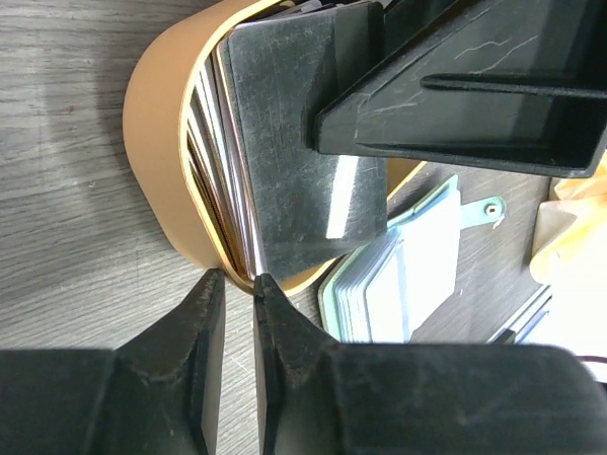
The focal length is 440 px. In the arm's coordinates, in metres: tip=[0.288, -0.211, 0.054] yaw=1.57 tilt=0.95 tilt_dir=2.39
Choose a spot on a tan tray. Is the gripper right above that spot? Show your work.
Tan tray: pixel (176, 52)
Spot straight below the gripper: (171, 252)
Error right in the image ≈ -0.018 m
Error up in the image ≈ 0.071 m
Image right, in the arm's axes = (cos(yaw), sin(yaw)) = (cos(1.57), sin(1.57)) = (0.001, 1.000)
Image up, in the arm's axes = (-sin(yaw), cos(yaw)) = (-1.000, 0.001)
Move = error right * image right + error up * image up = -0.018 * (0.001, 1.000) + 0.071 * (-1.000, 0.001) = (-0.071, -0.018) m
Target = tip + move = (0.288, -0.211) + (-0.071, -0.018) = (0.217, -0.229) m
Length of the move = sqrt((-0.071)^2 + (-0.018)^2) = 0.073 m
Lined up (within 0.02 m)? 0.073 >= 0.02, so no
